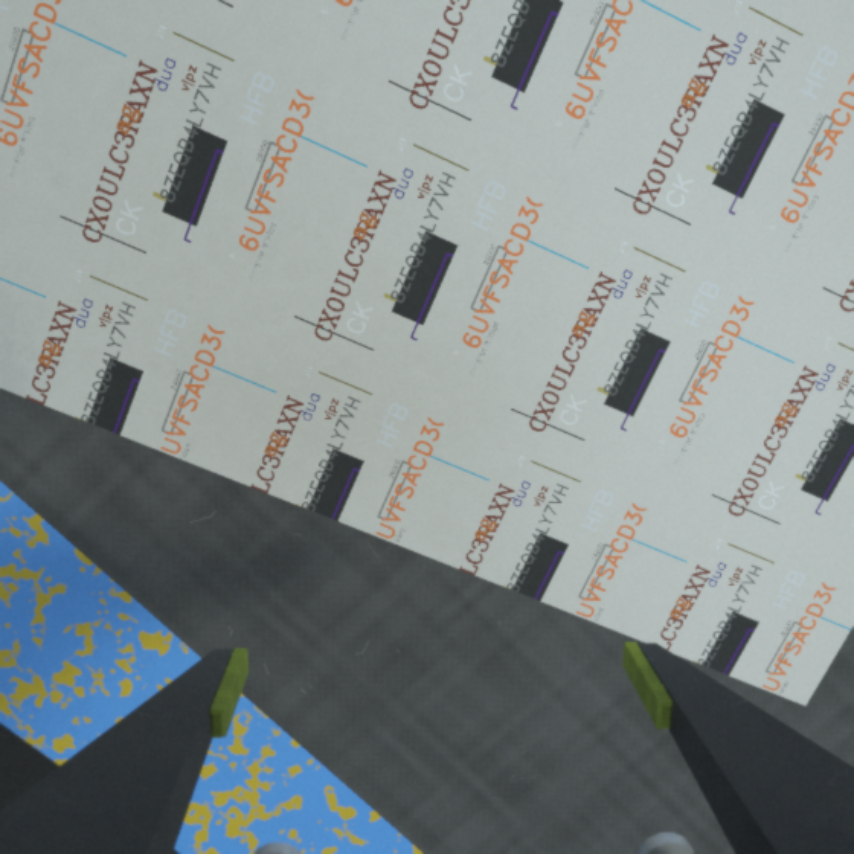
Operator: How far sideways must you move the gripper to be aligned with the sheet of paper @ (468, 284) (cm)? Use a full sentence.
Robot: The lateral shift required before the jaws line up with the sheet of paper @ (468, 284) is 1.4 cm right.
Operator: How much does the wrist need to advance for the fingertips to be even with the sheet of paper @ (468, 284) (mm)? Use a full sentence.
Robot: Measured along the approach axis, the fingertips are short of the sheet of paper @ (468, 284) by 98 mm.
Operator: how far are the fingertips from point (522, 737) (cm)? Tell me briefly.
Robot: Straight-line range from the fingertips to point (522, 737): 13.3 cm.
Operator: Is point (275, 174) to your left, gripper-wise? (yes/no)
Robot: Yes.
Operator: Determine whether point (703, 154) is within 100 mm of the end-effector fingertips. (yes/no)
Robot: No.
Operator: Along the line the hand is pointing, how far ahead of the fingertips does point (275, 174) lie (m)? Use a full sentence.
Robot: The remaining forward travel before the fingers are even with point (275, 174) is 0.098 m.
